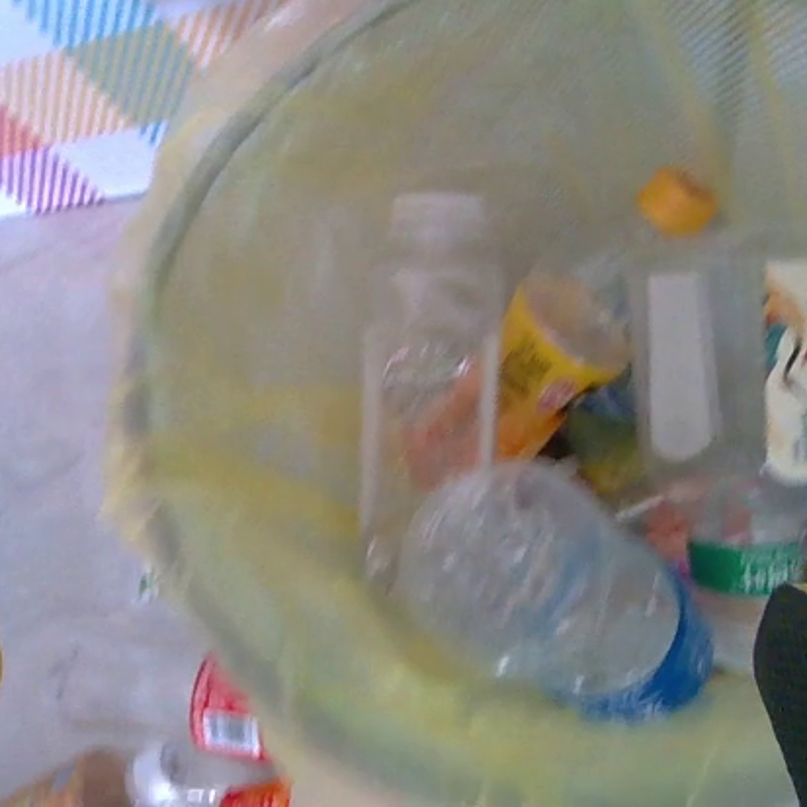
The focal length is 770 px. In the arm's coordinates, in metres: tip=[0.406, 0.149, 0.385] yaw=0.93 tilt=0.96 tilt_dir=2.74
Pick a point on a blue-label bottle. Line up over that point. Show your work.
Blue-label bottle: at (569, 612)
Where the gripper would land: (536, 680)
Gap right in the picture ≈ 0.010 m
Gap up in the picture ≈ 0.018 m
Picture right, in the arm's axes = (cos(yaw), sin(yaw)) = (cos(0.93), sin(0.93)) = (0.598, 0.802)
Picture up, in the arm's axes = (-sin(yaw), cos(yaw)) = (-0.802, 0.598)
Move = gap right × picture right + gap up × picture up = 0.010 × (0.598, 0.802) + 0.018 × (-0.802, 0.598) = (-0.008, 0.019) m
Goal = tip + move = (0.406, 0.149) + (-0.008, 0.019) = (0.398, 0.168) m
Length of the move = √((-0.008)² + 0.019²) = 0.021 m
Lined up to begin with (within 0.02 m)? 0.021 ≥ 0.02, so no
